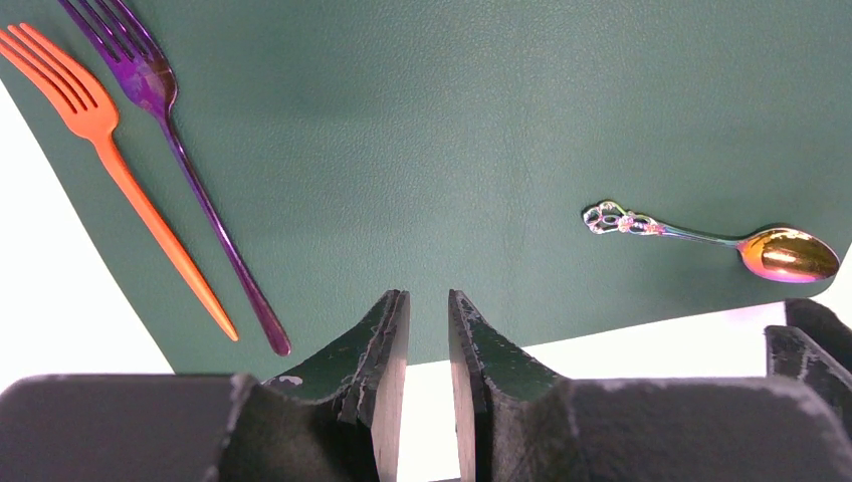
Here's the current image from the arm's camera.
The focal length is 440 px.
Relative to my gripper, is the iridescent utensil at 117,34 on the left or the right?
left

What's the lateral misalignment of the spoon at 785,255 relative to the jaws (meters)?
right 0.185

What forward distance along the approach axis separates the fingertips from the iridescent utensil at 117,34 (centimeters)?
6.2

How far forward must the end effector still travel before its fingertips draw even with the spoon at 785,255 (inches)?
2.3

